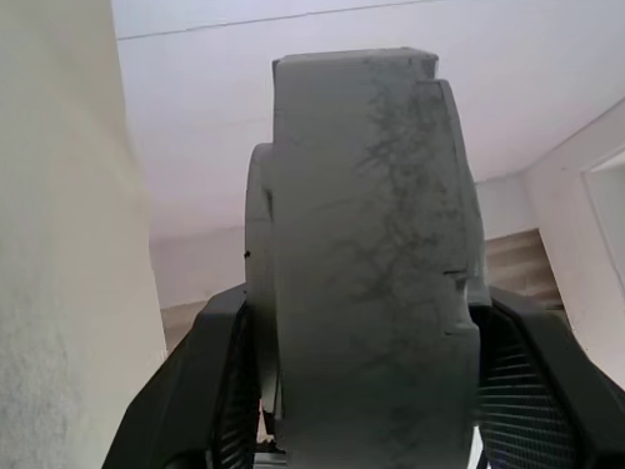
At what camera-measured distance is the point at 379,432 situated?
0.078 metres

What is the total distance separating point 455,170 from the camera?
85 mm

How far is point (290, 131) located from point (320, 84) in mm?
12

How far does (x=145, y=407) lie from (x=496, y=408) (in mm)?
55

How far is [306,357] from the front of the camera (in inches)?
2.90

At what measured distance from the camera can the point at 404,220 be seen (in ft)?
0.259

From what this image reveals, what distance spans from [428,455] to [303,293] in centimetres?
3.4

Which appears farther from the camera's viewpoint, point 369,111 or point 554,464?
point 369,111

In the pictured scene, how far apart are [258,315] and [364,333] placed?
2.3 centimetres

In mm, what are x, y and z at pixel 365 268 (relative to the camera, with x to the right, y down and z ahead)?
(8, 5, 76)

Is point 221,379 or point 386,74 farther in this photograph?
point 386,74

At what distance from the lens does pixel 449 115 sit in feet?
0.294

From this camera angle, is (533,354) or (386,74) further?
(386,74)

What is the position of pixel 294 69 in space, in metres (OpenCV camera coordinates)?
(-0.003, -0.031, 0.094)

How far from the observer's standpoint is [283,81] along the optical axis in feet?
0.305

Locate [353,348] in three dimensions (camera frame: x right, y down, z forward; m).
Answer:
(0.006, 0.017, 0.073)

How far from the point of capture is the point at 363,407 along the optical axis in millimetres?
75

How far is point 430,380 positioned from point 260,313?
31 millimetres

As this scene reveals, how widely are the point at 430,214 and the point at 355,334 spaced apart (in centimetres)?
2.3

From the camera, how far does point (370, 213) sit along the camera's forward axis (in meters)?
0.079

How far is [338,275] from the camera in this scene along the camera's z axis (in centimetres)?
7.6
